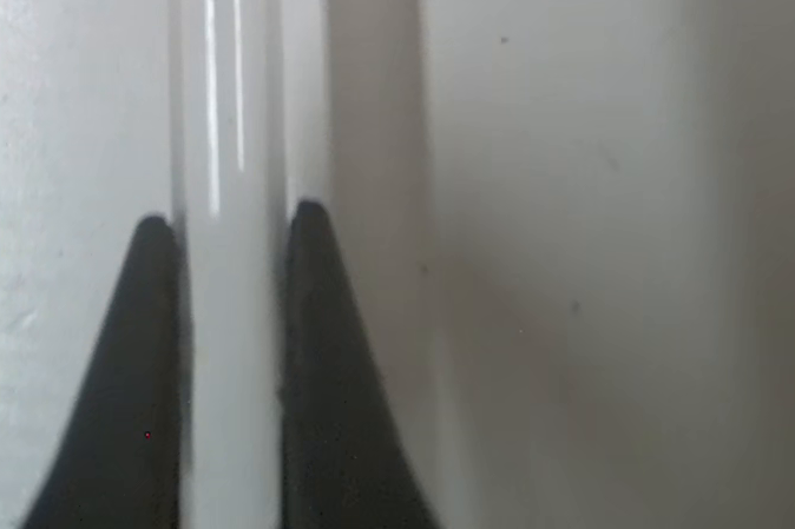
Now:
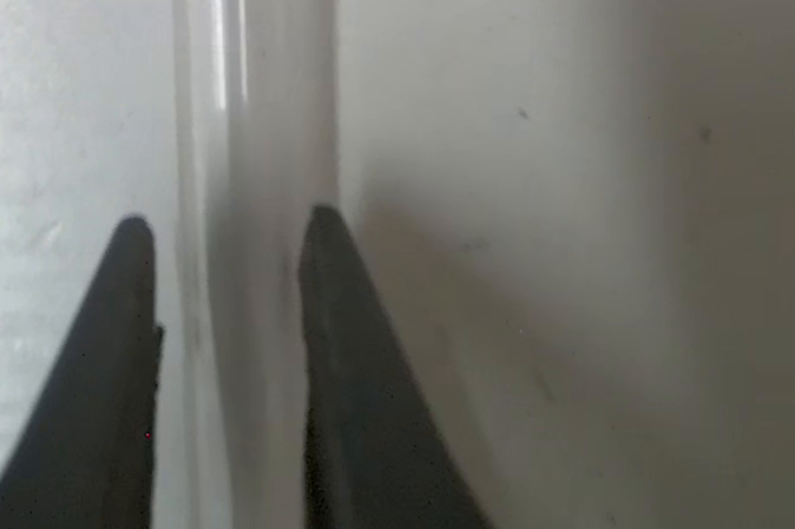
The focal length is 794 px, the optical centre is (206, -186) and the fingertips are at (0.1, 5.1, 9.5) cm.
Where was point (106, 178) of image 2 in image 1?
[77, 277]
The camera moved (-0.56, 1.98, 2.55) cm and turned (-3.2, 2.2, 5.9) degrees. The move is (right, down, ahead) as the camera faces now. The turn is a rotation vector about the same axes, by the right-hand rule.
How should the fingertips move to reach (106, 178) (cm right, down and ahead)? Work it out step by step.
Match in image 1: (77, 277)
Lens distortion: small, but non-square pixels can throw off triangulation
Depth by eye ≈ 10.9 cm
Right of the camera ≈ -1.4 cm
Down from the camera ≈ 4.7 cm
From the fingertips = (right, down, depth) − fingertips = (-1.4, 4.7, 10.9) − (0.1, 5.1, 9.5) = (-1.5, -0.4, 1.4) cm
Between the fingers? maybe
